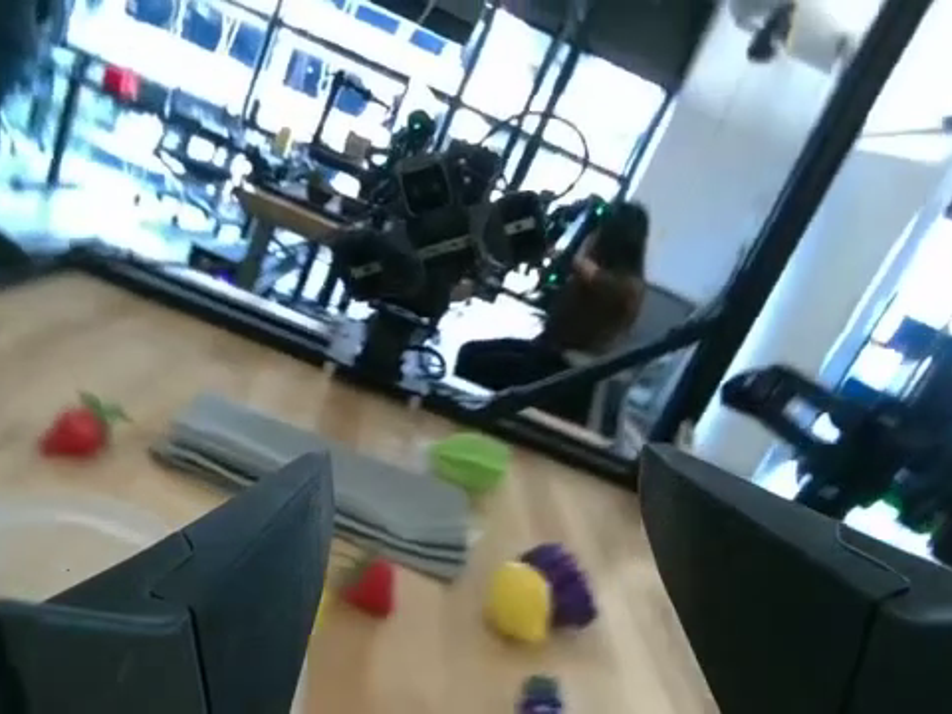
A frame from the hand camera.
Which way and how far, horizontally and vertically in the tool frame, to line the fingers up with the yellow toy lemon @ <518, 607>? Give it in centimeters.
Right 5.0 cm, down 23.5 cm.
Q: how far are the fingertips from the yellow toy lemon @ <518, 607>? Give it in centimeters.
About 33.9 cm.
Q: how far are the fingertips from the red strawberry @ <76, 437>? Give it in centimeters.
About 37.5 cm.
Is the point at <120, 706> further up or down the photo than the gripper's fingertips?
Down.
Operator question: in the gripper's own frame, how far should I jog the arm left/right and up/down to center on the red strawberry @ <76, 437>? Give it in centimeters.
Left 23.2 cm, down 12.6 cm.
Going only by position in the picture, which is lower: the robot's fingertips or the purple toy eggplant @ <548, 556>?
The purple toy eggplant @ <548, 556>.
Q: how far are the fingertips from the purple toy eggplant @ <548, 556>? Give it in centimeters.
About 38.1 cm.
